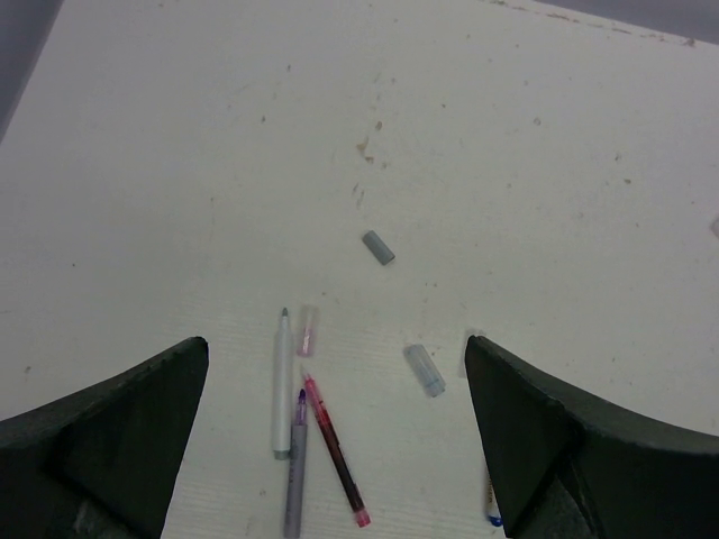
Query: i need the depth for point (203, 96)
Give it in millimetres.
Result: 392
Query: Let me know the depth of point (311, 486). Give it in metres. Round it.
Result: 0.32
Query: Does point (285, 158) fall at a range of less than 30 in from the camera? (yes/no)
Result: yes
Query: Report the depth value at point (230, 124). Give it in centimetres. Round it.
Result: 39
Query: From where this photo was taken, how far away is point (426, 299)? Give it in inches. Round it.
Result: 14
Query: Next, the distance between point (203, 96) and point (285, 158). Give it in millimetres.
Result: 96
